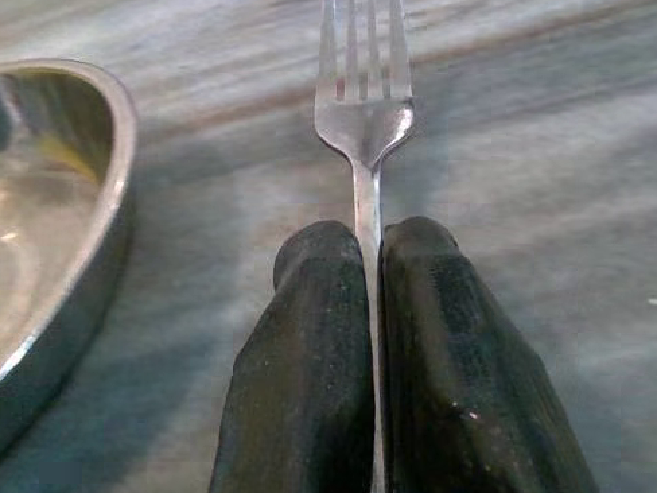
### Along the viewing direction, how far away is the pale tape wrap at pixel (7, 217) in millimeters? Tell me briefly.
I can't spot any pale tape wrap.

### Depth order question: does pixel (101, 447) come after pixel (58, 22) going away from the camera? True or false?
false

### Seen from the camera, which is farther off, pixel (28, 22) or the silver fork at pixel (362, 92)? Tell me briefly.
Comparing the silver fork at pixel (362, 92) and pixel (28, 22), the more distant object is pixel (28, 22).

